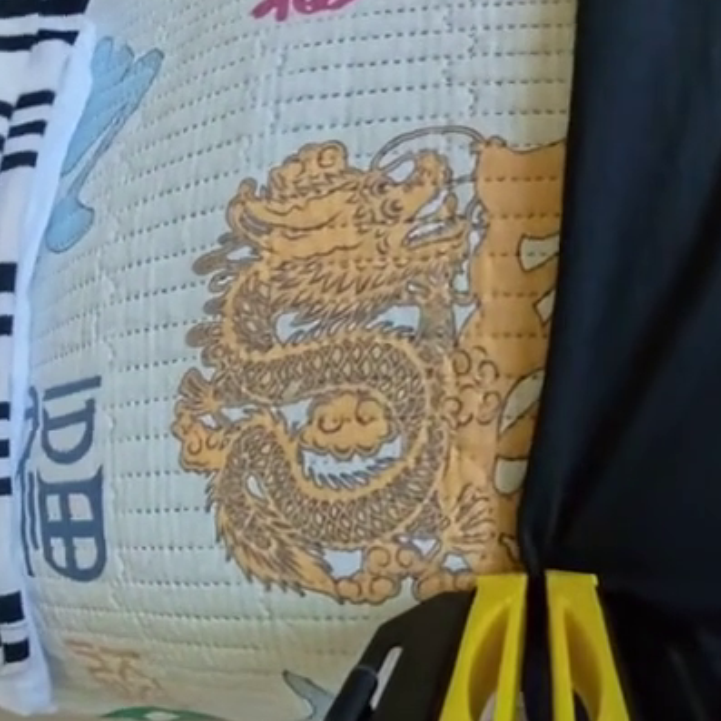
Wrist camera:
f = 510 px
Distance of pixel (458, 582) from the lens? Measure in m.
0.134 m
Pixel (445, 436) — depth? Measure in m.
0.144 m
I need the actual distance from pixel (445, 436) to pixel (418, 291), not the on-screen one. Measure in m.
0.043 m
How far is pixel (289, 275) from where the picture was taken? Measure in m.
0.166 m
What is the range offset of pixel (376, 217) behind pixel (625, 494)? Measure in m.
0.032 m
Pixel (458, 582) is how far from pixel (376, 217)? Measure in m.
0.112 m
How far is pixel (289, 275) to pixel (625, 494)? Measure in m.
0.122 m
